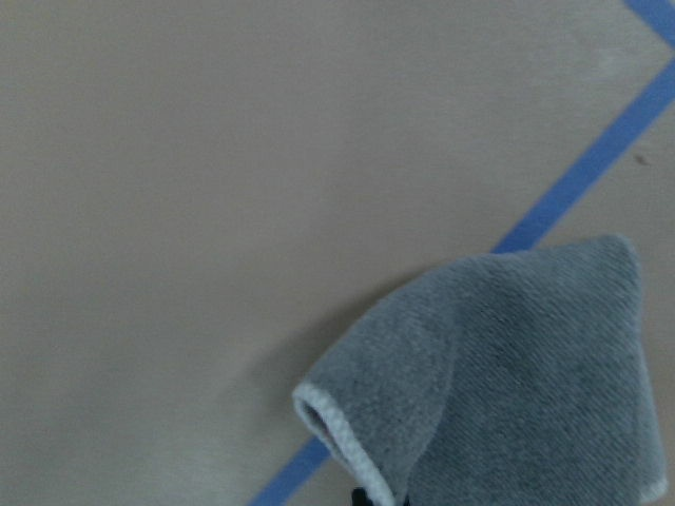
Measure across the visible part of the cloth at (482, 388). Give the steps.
Real size ≈ 12.2 cm
Edge pixels: (296, 413), (647, 367)
Apparent size = √((647 − 296)² + (413 − 367)²) = 354 px
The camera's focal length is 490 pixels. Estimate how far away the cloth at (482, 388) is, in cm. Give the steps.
Distance = focal length × real size ÷ apparent size = 490 × 12.2 ÷ 354 = 16.9 cm
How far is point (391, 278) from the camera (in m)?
0.18
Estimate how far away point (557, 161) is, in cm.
17.0
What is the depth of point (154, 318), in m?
0.19
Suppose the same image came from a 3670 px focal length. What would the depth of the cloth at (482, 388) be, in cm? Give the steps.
Distance = focal length × real size ÷ apparent size = 3670 × 12.2 ÷ 354 = 126.5 cm
